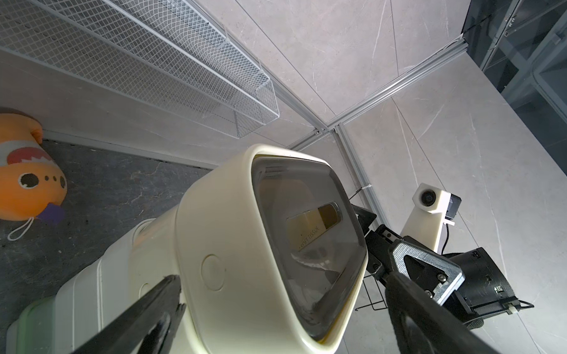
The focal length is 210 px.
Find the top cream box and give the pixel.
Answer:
[231,249]

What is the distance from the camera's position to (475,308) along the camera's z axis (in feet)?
0.897

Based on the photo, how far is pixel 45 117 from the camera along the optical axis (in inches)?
18.01

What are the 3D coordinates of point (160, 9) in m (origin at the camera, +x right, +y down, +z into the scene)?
(-0.199, -0.252, 0.333)

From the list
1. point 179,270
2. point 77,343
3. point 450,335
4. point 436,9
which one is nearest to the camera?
point 450,335

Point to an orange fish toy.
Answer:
(19, 171)

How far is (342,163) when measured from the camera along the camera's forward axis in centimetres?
85.9

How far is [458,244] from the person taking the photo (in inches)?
25.47

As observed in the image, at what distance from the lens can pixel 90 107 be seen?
47.1cm

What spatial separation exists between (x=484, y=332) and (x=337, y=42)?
2.760 ft

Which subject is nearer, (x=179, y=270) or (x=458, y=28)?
(x=179, y=270)

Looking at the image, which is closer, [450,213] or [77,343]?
[77,343]

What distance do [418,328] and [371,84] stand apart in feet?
2.644

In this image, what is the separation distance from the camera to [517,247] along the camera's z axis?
0.580 metres

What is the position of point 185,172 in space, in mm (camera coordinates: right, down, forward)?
(-335, -17, 726)

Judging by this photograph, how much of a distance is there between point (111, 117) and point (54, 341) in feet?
1.430

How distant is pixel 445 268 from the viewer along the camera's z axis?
211 millimetres

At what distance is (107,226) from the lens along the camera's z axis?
49.0 cm

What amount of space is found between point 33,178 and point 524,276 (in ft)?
3.596
